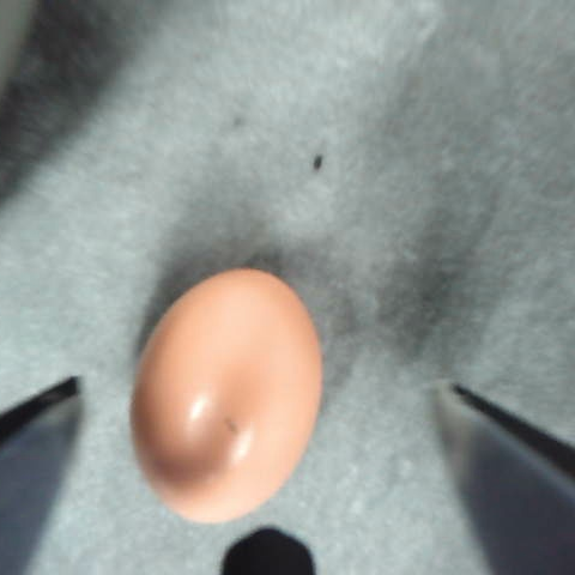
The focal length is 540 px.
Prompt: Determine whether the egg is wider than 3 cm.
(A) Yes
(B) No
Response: (A)

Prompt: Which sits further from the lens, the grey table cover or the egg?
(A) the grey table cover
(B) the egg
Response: (A)

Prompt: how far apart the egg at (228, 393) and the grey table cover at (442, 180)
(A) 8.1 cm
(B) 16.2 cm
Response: (A)

